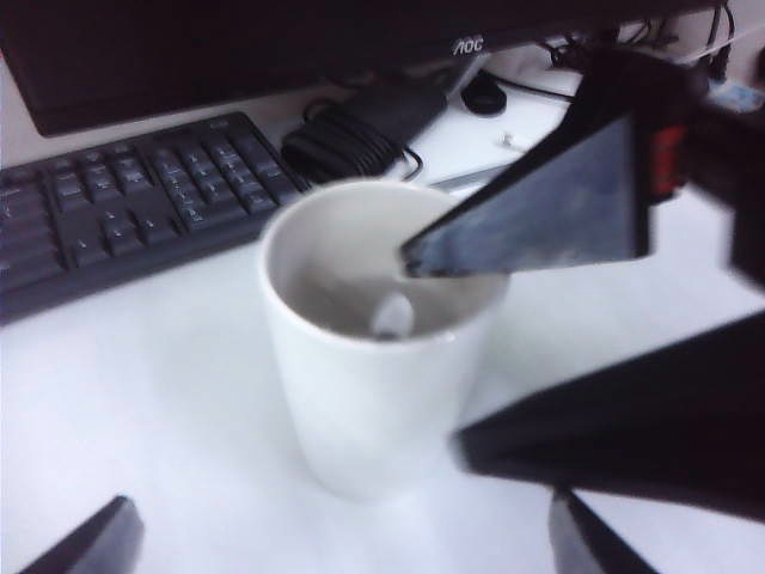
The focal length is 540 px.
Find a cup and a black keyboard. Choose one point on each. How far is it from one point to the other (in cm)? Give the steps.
Cup: at (375, 403), depth ~ 16.6 cm
Black keyboard: at (102, 215), depth ~ 33.1 cm
Offset in the image plane ~ 18.9 cm
Depth offset = 33.1 - 16.6 = 16.5 cm
Total distance = sqrt(offset in the image plane**2 + depth offset**2) = sqrt(18.9**2 + 16.5**2) = 25.1 cm
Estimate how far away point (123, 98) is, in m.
0.298
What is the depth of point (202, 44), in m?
0.298
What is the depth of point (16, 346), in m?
0.289
